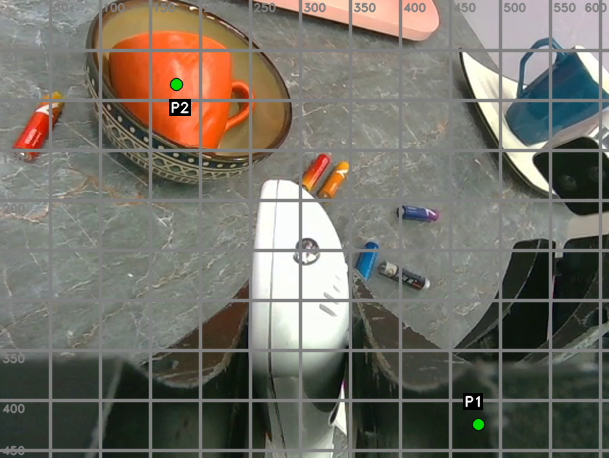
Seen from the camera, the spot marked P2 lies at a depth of 22.4 cm.
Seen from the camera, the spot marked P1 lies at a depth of 3.5 cm.
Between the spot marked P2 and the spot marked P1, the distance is 22.2 cm.
